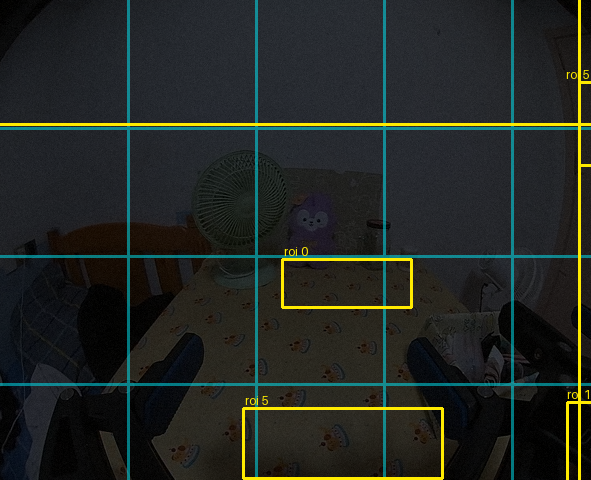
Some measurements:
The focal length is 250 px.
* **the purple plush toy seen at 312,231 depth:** 27.2 inches.
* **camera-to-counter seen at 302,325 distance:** 17.7 inches.
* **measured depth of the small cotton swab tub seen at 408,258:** 27.0 inches.
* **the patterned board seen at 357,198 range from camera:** 30.1 inches.
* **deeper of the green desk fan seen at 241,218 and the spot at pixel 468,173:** The spot at pixel 468,173.
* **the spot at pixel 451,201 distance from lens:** 29.5 inches.
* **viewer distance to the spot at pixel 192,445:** 7.7 inches.
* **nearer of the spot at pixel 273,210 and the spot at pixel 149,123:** The spot at pixel 273,210.
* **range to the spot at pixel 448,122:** 26.3 inches.
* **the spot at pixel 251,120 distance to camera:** 27.5 inches.
